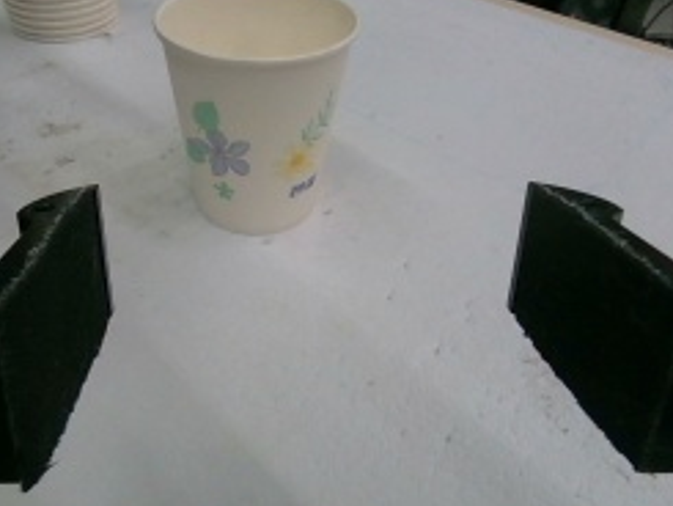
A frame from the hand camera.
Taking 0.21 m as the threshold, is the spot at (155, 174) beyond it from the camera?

Yep.

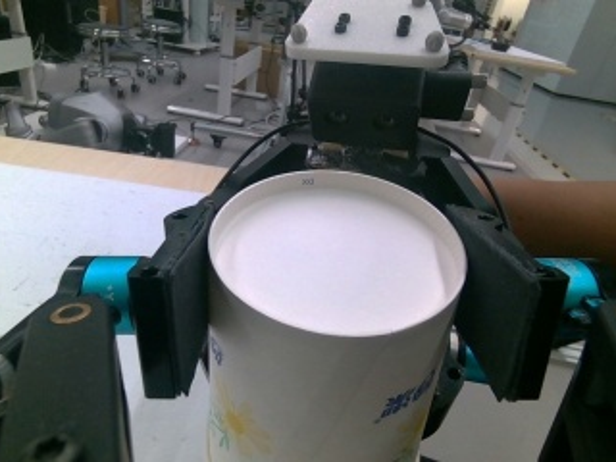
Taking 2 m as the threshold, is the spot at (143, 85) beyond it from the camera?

Yep.

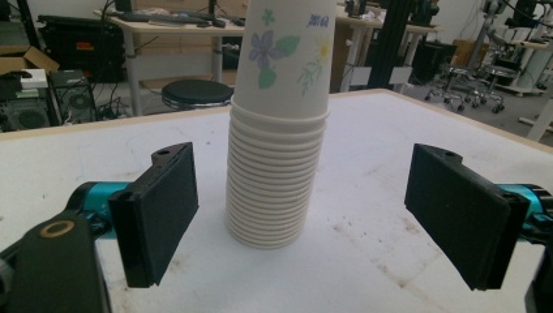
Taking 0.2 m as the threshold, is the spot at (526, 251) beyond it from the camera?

Yep.

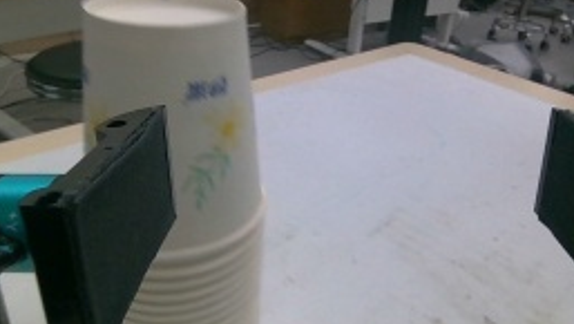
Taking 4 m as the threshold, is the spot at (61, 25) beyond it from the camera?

Nope.

